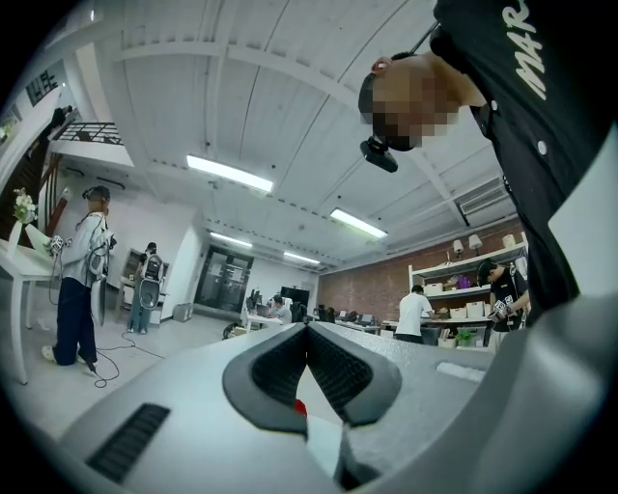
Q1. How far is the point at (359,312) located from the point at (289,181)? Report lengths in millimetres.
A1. Roughly 4168 mm.

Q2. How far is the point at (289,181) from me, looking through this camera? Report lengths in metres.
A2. Roughly 2.324 m.

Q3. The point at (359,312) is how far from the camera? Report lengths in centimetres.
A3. Roughly 426.2 cm.

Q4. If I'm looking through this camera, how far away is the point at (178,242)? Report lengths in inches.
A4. Roughly 108.5 in.

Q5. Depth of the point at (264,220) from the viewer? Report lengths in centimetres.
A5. Roughly 361.0 cm.

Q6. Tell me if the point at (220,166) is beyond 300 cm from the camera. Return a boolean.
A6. False

